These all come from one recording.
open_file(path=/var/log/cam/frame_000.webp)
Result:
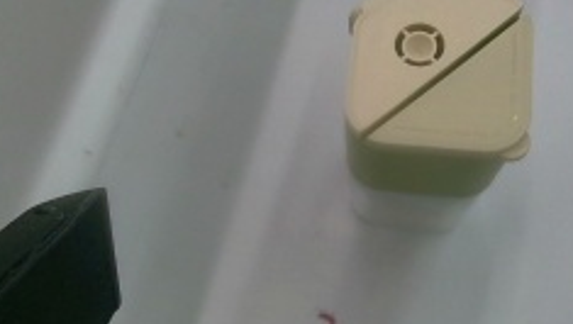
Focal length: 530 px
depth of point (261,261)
roughly 27.6 cm
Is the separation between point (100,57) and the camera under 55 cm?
yes
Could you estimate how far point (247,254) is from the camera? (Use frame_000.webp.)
roughly 27.8 cm
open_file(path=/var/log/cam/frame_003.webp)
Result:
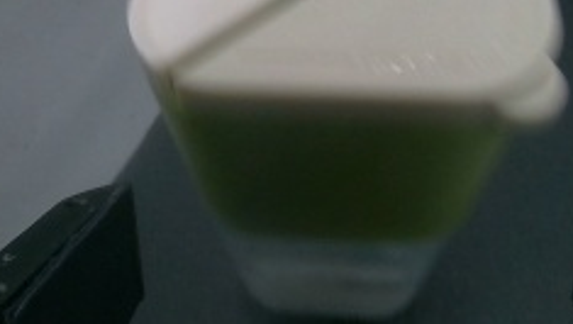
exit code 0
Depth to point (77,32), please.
roughly 119.1 cm
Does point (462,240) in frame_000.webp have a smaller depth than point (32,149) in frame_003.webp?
yes
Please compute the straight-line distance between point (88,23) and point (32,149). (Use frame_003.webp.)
roughly 33.2 cm
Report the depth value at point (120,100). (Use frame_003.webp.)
roughly 111.0 cm
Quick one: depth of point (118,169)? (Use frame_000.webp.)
roughly 29.9 cm
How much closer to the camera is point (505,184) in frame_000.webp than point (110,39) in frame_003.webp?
90.8 cm
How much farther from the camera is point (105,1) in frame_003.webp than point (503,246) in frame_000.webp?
97.1 cm
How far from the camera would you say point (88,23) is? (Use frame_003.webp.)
roughly 120.4 cm
